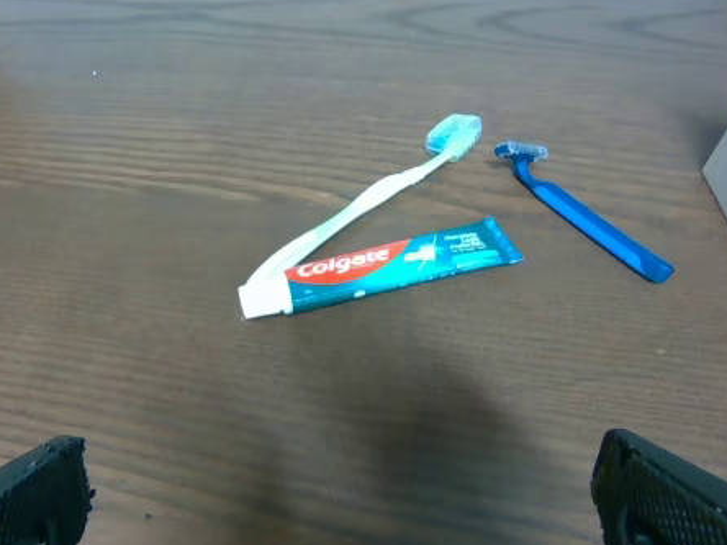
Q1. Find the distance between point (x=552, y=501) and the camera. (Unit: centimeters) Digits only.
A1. 21.0

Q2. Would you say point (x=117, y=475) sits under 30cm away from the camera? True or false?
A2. true

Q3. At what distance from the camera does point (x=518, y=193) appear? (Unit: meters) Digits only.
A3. 0.325

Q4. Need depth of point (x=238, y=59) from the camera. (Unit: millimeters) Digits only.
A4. 430

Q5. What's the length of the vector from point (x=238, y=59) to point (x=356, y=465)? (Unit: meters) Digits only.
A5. 0.346

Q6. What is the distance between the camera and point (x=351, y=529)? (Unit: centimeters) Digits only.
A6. 20.1

